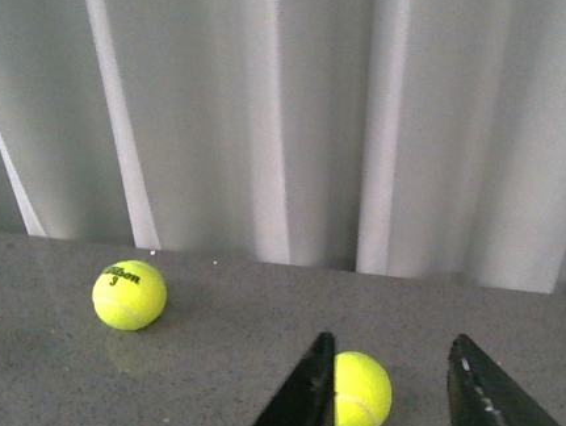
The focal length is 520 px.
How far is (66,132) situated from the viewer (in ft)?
2.056

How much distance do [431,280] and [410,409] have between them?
0.656ft

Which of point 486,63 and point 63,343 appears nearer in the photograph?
point 486,63

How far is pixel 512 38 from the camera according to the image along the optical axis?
46.5 centimetres

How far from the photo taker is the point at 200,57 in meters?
0.549

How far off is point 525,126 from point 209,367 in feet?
1.274

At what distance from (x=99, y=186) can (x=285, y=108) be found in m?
0.281

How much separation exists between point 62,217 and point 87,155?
92 millimetres

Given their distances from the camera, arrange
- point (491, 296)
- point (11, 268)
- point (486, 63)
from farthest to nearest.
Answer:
point (11, 268)
point (491, 296)
point (486, 63)

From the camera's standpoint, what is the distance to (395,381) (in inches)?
18.76

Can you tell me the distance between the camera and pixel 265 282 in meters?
0.615

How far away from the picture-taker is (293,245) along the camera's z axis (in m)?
0.617

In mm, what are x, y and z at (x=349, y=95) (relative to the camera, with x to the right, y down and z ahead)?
(69, -119, 531)

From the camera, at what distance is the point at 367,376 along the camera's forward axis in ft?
1.334

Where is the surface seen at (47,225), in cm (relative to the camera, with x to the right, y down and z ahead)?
(-29.0, 1.6, 68.2)

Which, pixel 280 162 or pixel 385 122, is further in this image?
pixel 280 162

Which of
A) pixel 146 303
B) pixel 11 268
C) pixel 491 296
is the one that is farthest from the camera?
pixel 11 268

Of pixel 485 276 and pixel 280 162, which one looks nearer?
pixel 280 162

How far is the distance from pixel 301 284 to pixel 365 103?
220 millimetres

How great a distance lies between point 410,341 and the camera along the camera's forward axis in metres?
0.523

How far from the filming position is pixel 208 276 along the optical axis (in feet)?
2.058

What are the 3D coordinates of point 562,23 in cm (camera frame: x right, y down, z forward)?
(24.7, -16.9, 44.3)

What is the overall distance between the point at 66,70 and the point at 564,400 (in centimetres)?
60.1
